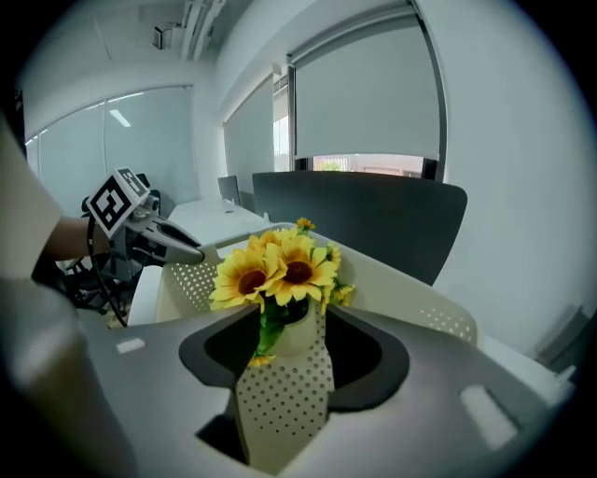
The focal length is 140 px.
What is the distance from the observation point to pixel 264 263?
15.4 centimetres

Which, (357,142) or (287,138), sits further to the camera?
(287,138)

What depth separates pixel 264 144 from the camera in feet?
2.80

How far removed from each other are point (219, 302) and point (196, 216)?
1048 millimetres

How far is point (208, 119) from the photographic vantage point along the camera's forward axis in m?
1.29

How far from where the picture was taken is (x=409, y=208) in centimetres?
20.9

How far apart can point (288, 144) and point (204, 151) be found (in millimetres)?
1374

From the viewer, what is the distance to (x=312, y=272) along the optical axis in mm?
156

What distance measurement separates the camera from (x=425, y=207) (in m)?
0.18

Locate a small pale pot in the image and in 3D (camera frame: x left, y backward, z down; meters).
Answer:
[297,331], at (-0.001, -0.162, 0.122)

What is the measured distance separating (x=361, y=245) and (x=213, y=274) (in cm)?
31.7

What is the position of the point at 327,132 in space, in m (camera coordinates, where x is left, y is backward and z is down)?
(-0.143, -0.548, -0.479)

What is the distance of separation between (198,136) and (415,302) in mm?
2253

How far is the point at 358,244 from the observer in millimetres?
318

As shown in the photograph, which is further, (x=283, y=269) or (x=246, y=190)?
(x=246, y=190)

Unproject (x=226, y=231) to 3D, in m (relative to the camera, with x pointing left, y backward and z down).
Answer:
(0.337, -0.633, -0.024)

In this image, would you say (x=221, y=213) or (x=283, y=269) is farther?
(x=221, y=213)

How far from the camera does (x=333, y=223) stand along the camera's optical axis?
362 millimetres
